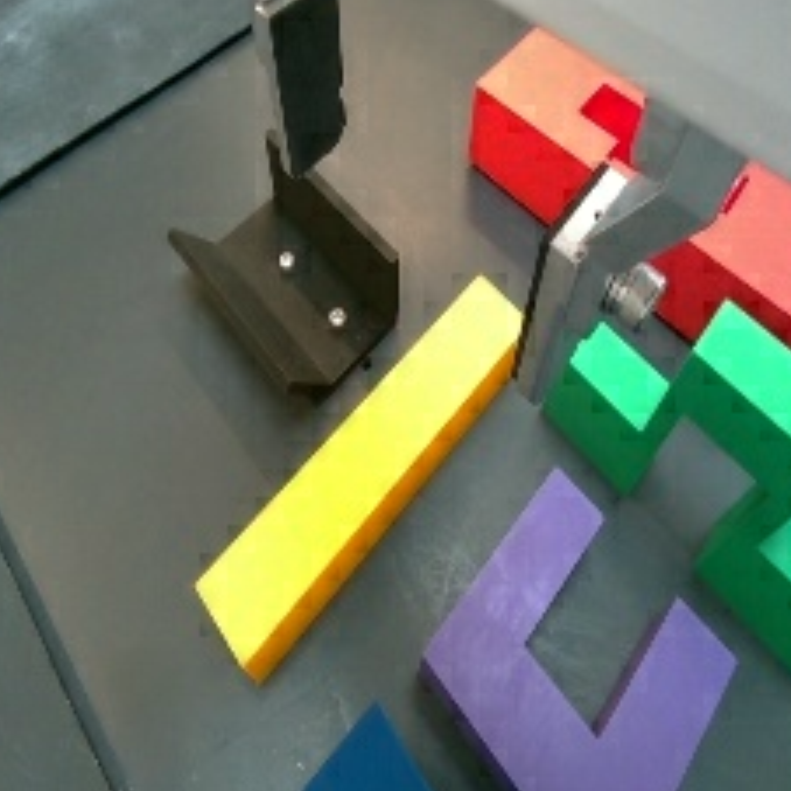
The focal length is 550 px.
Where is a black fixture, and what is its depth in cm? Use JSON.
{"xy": [292, 292], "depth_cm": 35.7}
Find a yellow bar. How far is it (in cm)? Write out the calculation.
Pixel: (369, 474)
Edge pixels: (325, 442), (403, 507)
Size in pixels = sqrt((403 - 325)^2 + (507 - 442)^2) = 102 px
Real size ≈ 5.0 cm
Depth = focal length * real size / size in pixels = 550 * 5.0 / 102 = 27.0 cm
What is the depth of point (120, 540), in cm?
29.4
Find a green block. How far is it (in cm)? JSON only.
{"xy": [736, 439], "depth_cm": 22.9}
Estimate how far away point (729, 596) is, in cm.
27.4
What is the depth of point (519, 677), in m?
0.24
